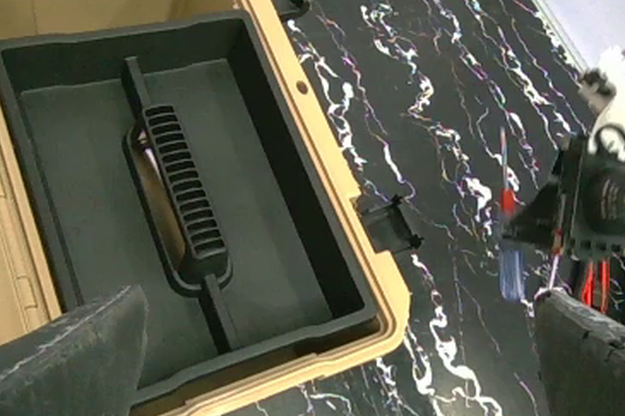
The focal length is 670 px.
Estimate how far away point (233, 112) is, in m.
0.568
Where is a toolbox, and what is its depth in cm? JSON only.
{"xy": [55, 101], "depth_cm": 52.2}
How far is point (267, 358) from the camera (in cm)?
45.9
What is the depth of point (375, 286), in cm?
49.3
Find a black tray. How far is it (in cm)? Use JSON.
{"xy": [271, 278], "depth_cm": 51.9}
